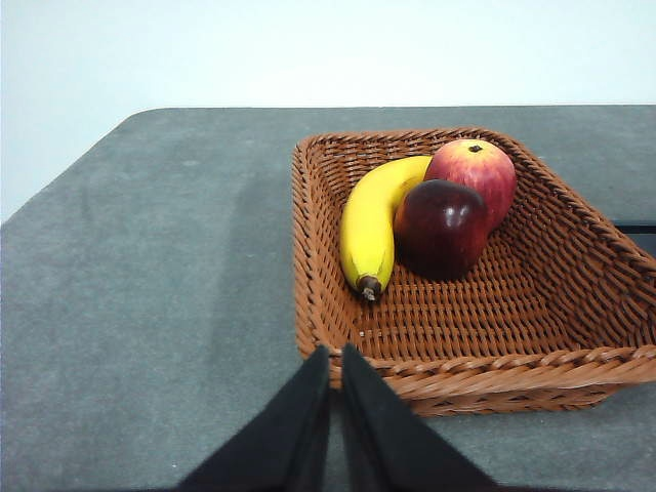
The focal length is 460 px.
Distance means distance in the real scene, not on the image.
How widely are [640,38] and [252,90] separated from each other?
0.56 m

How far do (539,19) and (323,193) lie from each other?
480 mm

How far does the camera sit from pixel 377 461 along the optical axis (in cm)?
7.3

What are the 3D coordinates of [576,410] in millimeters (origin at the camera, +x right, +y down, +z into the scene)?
(126, 86, 244)

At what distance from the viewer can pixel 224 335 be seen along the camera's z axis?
0.29 metres

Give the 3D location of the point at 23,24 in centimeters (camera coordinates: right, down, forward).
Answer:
(-42.4, -30.2, 62.8)

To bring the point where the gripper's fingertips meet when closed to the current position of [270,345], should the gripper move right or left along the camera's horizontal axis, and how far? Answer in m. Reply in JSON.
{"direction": "left", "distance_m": 0.041}

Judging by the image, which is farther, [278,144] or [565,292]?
[278,144]

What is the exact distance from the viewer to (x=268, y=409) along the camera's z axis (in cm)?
8.9

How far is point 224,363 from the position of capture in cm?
27.3

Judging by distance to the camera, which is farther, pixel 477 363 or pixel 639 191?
pixel 639 191

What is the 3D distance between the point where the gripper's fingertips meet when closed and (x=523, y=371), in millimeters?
103

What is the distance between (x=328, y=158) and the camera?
16.36 inches

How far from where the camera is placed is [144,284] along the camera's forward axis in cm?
33.9

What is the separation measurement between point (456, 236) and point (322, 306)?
0.378ft

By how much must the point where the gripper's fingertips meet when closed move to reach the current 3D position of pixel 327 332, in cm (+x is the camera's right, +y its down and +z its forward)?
(-0.5, 1.0, 9.0)

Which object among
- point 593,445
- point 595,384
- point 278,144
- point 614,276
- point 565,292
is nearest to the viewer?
point 595,384

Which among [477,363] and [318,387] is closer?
[318,387]

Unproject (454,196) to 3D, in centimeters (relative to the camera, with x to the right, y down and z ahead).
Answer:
(7.7, -3.2, 30.0)

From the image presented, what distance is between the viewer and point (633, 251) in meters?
0.26

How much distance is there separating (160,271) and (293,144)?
28.0 cm

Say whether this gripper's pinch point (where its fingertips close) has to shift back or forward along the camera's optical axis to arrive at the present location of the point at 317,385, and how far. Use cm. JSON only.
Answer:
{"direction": "back", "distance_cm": 2.6}

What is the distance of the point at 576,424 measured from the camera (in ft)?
0.78

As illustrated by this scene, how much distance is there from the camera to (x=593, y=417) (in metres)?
0.24

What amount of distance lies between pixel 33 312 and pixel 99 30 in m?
0.49

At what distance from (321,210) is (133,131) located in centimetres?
41.2

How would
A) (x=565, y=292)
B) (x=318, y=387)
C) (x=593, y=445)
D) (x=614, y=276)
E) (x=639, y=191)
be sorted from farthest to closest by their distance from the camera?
(x=639, y=191) → (x=565, y=292) → (x=614, y=276) → (x=593, y=445) → (x=318, y=387)
